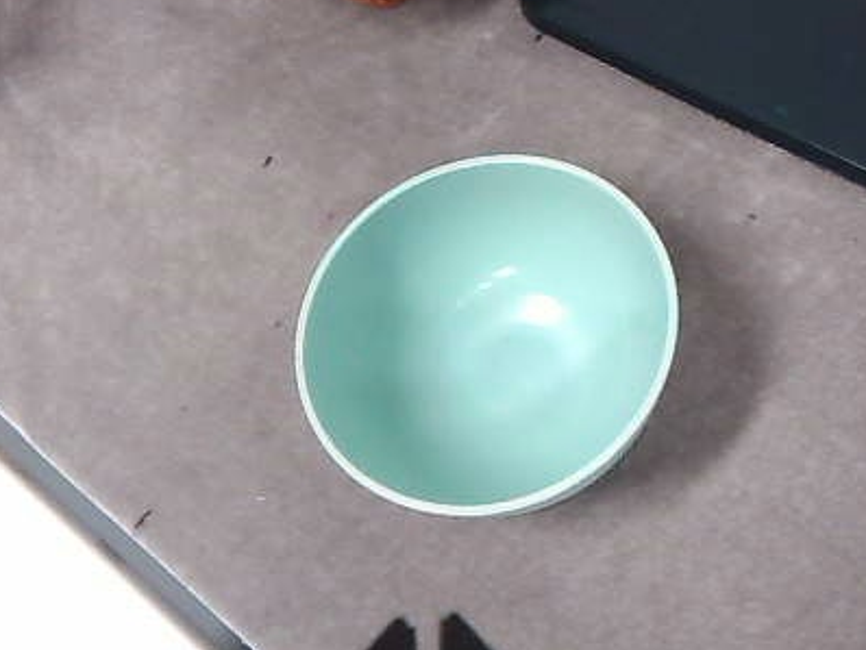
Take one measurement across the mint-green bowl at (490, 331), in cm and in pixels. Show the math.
Physical span ≈ 12.3 cm
Edge pixels: (297, 335), (677, 335)
Apparent span = 677 - 297 = 380 px
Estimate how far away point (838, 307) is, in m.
0.327
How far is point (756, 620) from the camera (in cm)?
30.3
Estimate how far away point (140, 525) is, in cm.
37.8
